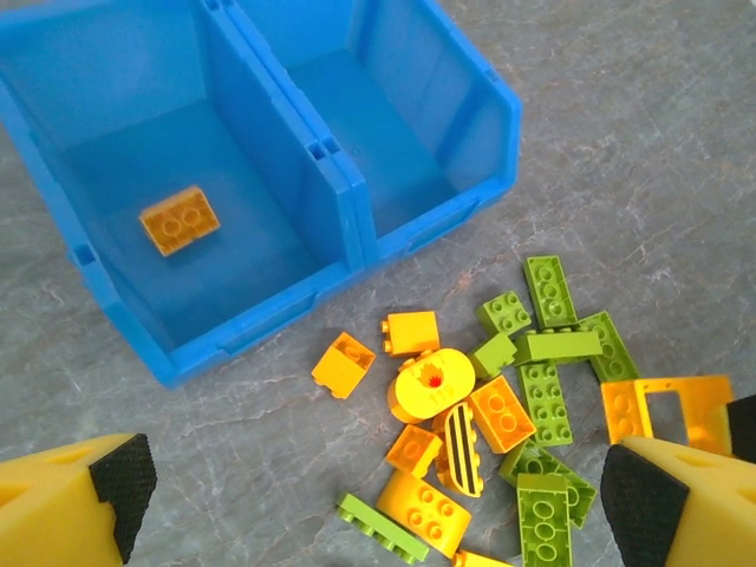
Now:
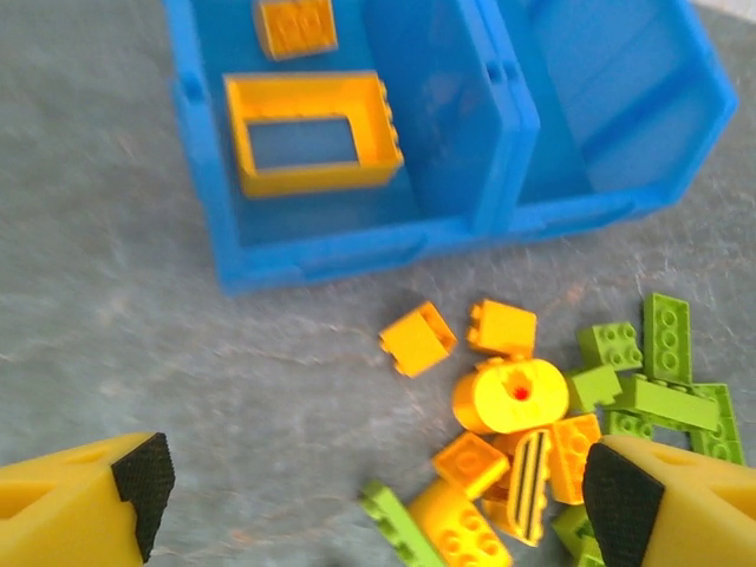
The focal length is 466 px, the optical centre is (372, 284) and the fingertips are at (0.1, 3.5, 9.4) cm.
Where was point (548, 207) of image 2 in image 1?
[408, 226]
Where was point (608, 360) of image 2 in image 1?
[502, 327]
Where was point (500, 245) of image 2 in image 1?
[384, 267]
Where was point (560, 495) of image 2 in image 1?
[495, 448]
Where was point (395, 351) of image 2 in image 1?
[326, 382]
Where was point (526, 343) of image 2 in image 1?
[431, 337]
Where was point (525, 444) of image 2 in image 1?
[449, 420]
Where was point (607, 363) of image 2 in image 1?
[501, 330]
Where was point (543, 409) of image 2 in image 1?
[456, 387]
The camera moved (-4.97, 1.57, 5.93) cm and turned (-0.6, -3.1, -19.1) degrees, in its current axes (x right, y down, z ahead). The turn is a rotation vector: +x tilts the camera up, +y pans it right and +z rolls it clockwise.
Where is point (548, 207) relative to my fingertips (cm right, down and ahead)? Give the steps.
Match in image 1: (408, 226)
Lens distortion: small
Corrected for the turn = (408, 226) rotated by (0.6, 3.1, 19.1) degrees = (451, 240)
Parallax in x = 451 - 548 = -97 px
Pixels from centre = 451 - 372 = 79 px
Depth = (focal length * move right - pixels from centre * move ahead) / parallax = (466 * (-4.97) - 79 * 5.93) / (-97) = (-2316.02 - 468.47) / (-97) = -2784.49 / (-97) = 28.7 cm
Right of the camera = (x - centre x) * depth / focal length = (548 - 372) * 28.7 / 466 = 10.8 cm
Down from the camera = (y - centre y) * depth / focal length = (207 - 284) * 28.7 / 466 = -4.7 cm
Offset = (right, down, depth) - fingertips = (10.8, -4.7, 28.7) - (0.1, 3.5, 9.4) = (10.7, -8.2, 19.3) cm
Between the fingers? no
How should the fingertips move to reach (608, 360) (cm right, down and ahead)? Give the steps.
Match in image 1: (502, 327)
Lens distortion: small
Corrected for the turn = (502, 327) rotated by (0.6, 3.1, 19.1) degrees = (508, 368)
Parallax in x = 508 - 608 = -100 px
Pixels from centre = 508 - 372 = 136 px
Depth = (focal length * move right - pixels from centre * move ahead) / parallax = (466 * (-4.97) - 136 * 5.93) / (-100) = (-2316.02 - 806.48) / (-100) = -3122.5 / (-100) = 31.2 cm
Right of the camera: about 15.9 cm
Down from the camera: about 5.2 cm
Offset = (right, down, depth) - fingertips = (15.9, 5.2, 31.2) - (0.1, 3.5, 9.4) = (15.8, 1.7, 21.8) cm
Between the fingers? no
